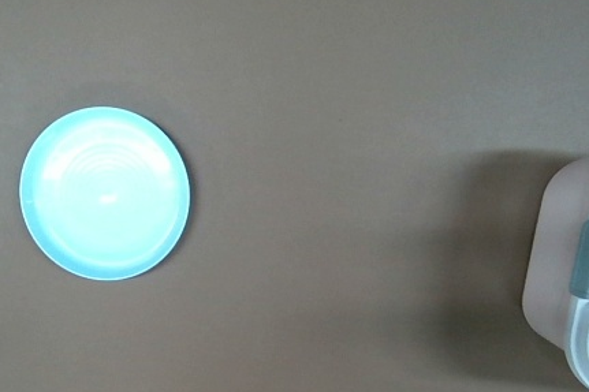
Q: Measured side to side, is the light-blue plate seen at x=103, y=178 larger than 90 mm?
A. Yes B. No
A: A. Yes
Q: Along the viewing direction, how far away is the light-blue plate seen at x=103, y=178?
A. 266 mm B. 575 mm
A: B. 575 mm
